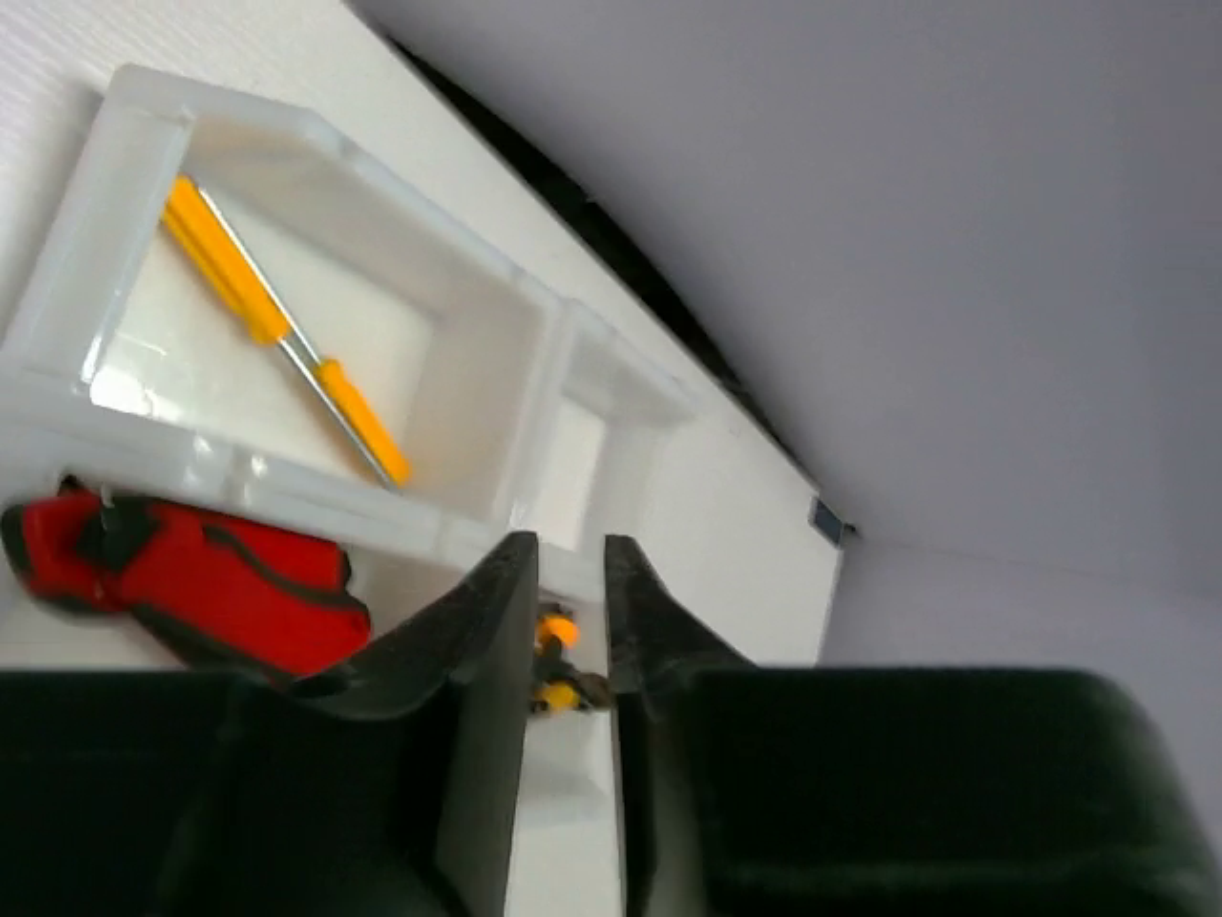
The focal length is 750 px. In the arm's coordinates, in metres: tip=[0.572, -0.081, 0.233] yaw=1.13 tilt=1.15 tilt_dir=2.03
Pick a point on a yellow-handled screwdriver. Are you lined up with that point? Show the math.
Yellow-handled screwdriver: pixel (193, 218)
Going straight down, the gripper lands at: (230, 498)
Offset right in the image ≈ 0.020 m (measured parallel to the ground, though from here the point appears left of the landing spot)
Offset up in the image ≈ 0.094 m
Image right, in the arm's axes = (cos(yaw), sin(yaw)) = (cos(1.13), sin(1.13)) = (0.427, 0.904)
Image up, in the arm's axes = (-sin(yaw), cos(yaw)) = (-0.904, 0.427)
Move = offset right × image right + offset up × image up = 0.020 × (0.427, 0.904) + 0.094 × (-0.904, 0.427) = (-0.076, 0.058) m
New position = tip + move = (0.572, -0.081) + (-0.076, 0.058) = (0.496, -0.023) m
Length of the move = √((-0.076)² + 0.058²) = 0.096 m
Lined up (within 0.02 m)? 0.096 ≥ 0.02, so no
